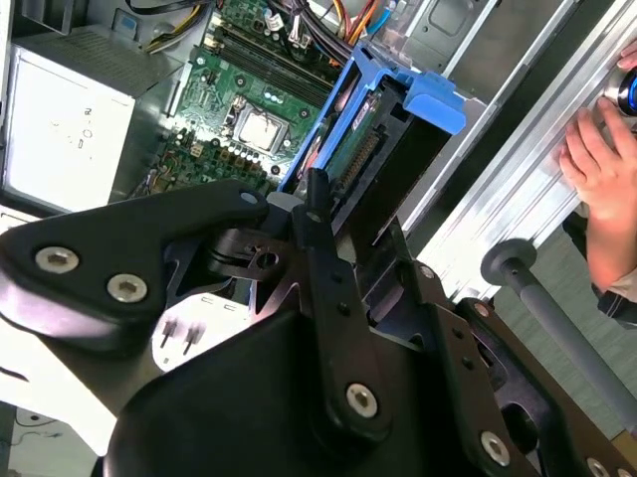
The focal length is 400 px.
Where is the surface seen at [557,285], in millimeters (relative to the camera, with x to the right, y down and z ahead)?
(1072, 221, 1741)

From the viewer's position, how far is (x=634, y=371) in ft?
6.846

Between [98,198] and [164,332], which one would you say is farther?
[164,332]

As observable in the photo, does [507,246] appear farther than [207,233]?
Yes

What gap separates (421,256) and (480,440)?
512 millimetres

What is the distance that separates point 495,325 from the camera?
0.371ft

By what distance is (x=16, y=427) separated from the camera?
6.001 ft

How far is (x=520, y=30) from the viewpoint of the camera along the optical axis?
0.327 meters

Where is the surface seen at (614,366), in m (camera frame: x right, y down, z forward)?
(1.574, 0.691, 2.063)

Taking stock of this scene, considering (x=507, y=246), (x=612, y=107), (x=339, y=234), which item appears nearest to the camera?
(x=339, y=234)

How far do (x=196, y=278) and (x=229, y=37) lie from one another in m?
0.349

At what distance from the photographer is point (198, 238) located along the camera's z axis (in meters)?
0.094

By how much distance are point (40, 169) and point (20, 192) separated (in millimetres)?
30

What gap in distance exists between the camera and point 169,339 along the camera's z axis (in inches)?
23.38

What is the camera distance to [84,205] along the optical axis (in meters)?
0.324

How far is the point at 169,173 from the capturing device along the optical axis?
46.1cm

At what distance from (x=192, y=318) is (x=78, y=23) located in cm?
40.2

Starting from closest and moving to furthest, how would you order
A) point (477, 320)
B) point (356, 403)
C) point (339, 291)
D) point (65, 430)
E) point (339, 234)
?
point (356, 403) < point (339, 291) < point (477, 320) < point (339, 234) < point (65, 430)

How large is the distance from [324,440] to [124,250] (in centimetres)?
5.0

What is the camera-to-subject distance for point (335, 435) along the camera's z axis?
0.201 ft

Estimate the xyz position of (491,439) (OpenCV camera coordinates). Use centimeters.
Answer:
(3.1, 3.7, 7.0)

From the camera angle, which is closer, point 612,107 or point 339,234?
point 339,234

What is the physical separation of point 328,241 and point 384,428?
0.053m
